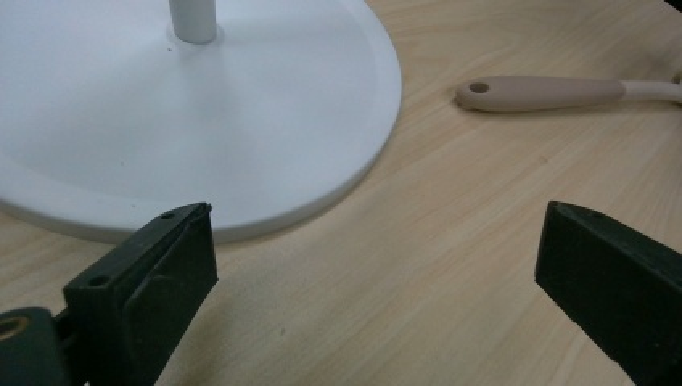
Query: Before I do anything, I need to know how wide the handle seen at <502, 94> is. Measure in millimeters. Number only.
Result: 19
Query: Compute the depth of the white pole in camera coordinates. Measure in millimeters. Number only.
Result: 152
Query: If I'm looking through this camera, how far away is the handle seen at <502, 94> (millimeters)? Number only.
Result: 202
